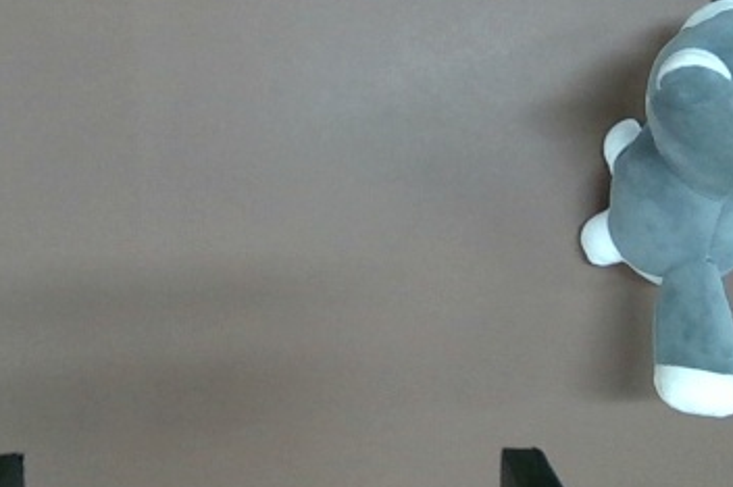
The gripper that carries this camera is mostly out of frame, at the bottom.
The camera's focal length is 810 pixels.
Does reaching the dog at [719, 192] mean moving the hand left or right? Use a full sentence.

For alignment with the dog at [719, 192], the direction of travel is right.

how far forward must the claw go to be level with the dog at [719, 192]
Use cm. Use a full sentence.

In the gripper's forward direction, the gap from the tips to the dog at [719, 192] measures 34.5 centimeters.

